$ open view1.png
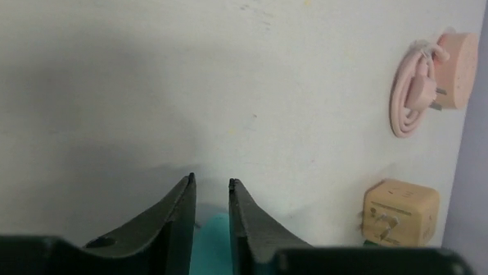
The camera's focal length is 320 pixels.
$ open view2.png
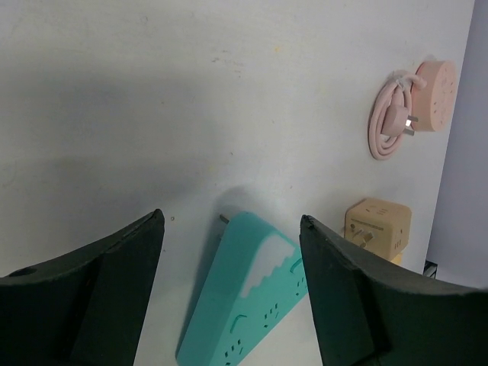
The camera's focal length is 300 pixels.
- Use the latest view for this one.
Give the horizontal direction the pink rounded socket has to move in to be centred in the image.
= left
